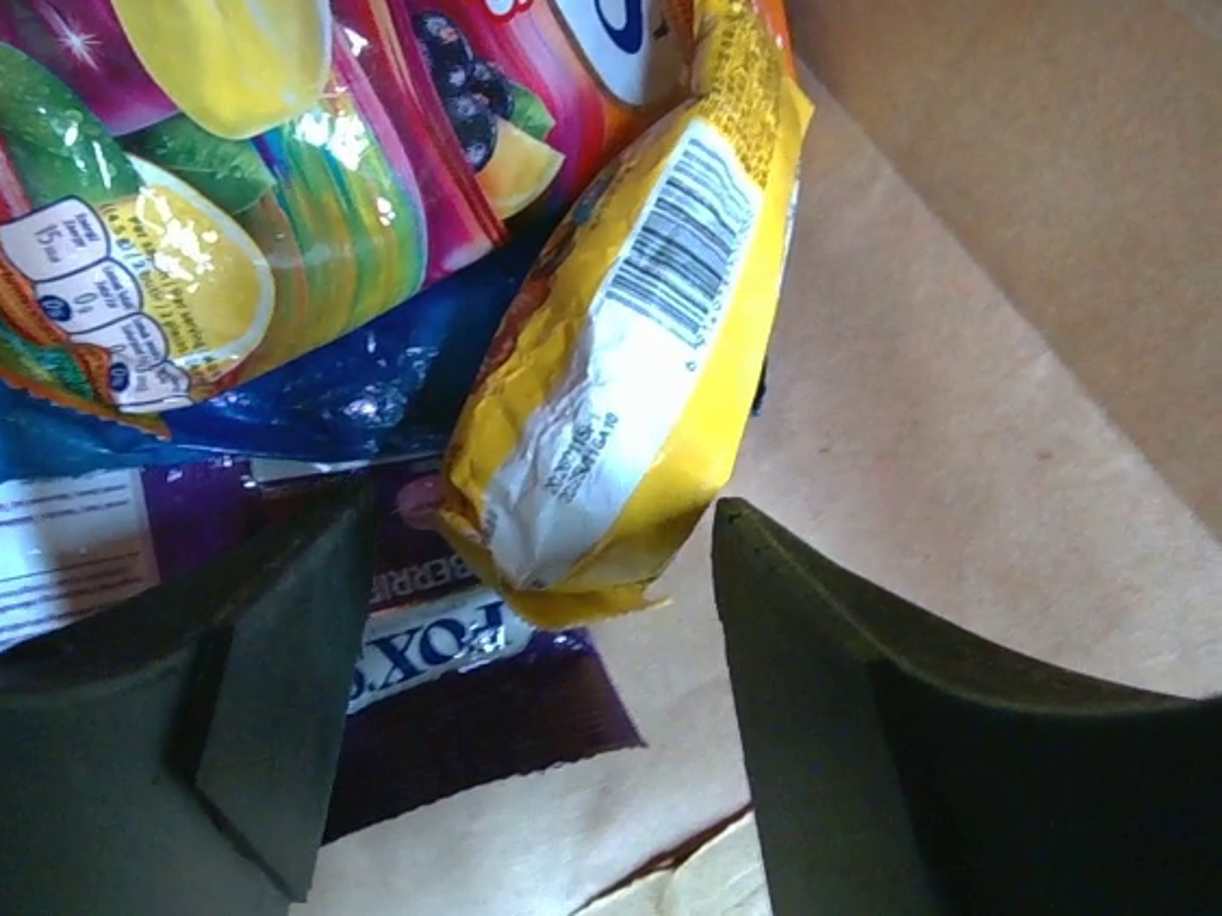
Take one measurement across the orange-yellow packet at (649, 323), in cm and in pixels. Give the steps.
Actual span ≈ 11.2 cm
Endpoints: (521, 612), (774, 43)
Span in the image = √((774 - 521)² + (612 - 43)²) = 623 px
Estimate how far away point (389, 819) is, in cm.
14.7
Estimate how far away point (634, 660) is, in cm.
18.2
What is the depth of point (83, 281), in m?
0.110
